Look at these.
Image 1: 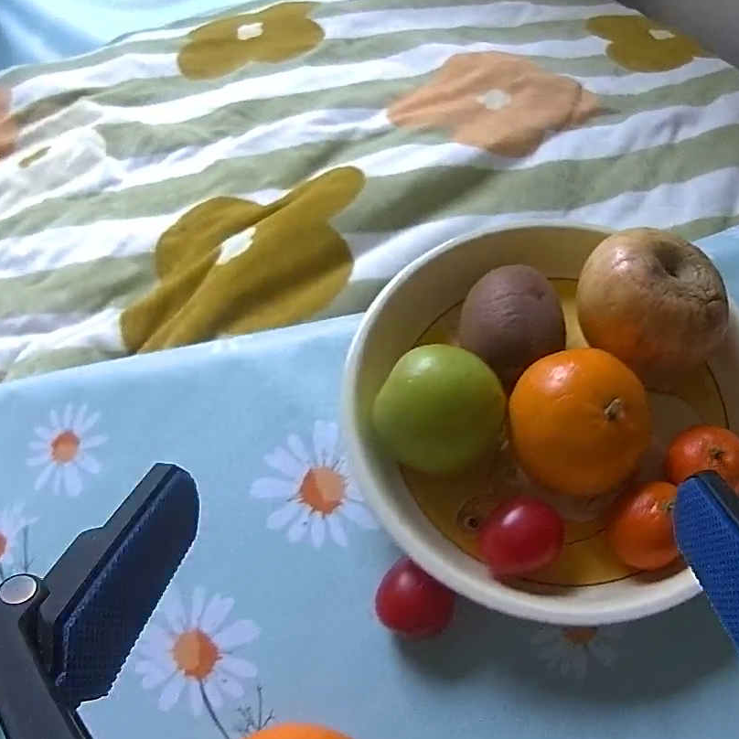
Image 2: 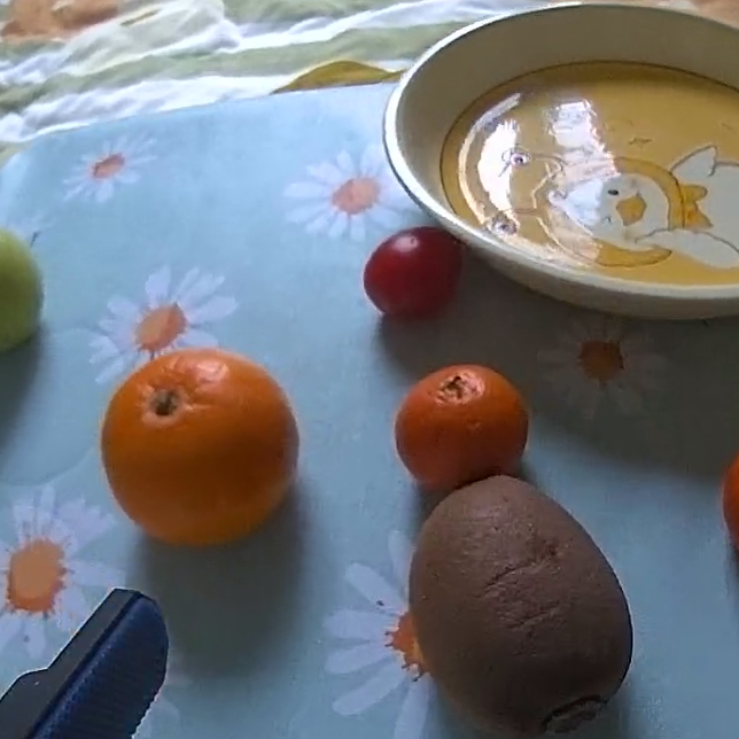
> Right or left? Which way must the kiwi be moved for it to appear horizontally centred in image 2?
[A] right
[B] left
[B]
